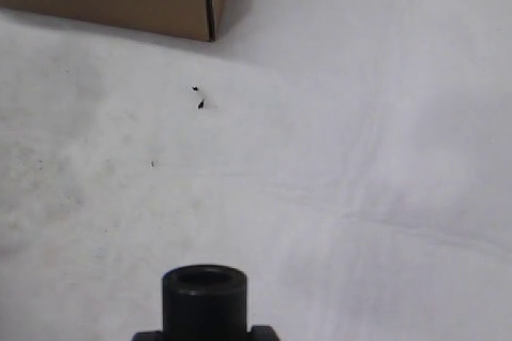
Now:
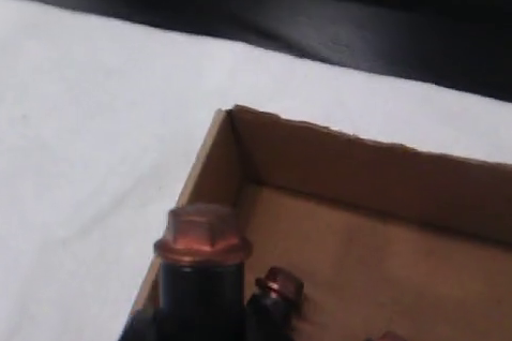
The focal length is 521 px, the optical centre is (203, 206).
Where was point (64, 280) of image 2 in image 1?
out of view
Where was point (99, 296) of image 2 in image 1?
out of view
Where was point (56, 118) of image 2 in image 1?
out of view
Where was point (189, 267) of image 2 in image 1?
moved
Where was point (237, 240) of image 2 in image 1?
moved
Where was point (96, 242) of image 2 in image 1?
out of view
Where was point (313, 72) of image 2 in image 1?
out of view
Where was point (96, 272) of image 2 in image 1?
out of view
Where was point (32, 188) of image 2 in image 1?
out of view
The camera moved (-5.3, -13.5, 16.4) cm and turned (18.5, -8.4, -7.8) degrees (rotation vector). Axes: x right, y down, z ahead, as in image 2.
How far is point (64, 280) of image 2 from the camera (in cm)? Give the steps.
Match in image 1: out of view, so can't triangulate
Depth by eye ~ 26.3 cm
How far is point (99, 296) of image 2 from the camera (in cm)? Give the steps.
Match in image 1: out of view, so can't triangulate
Depth by eye ~ 25.7 cm
